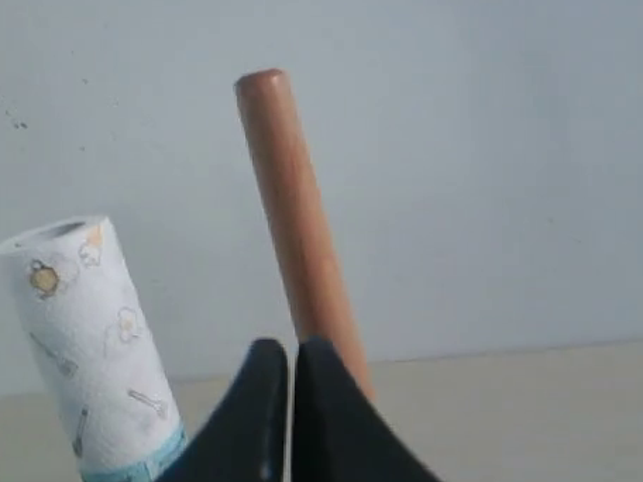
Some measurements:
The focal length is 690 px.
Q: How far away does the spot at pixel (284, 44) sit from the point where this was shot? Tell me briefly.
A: Roughly 63.4cm.
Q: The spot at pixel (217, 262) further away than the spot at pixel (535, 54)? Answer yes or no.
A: Yes.
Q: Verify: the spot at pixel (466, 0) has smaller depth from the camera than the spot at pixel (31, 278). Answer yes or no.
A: No.
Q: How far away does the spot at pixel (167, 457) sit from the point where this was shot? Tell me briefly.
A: Maybe 51.4cm.
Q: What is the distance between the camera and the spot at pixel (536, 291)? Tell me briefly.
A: Close to 66.3cm.
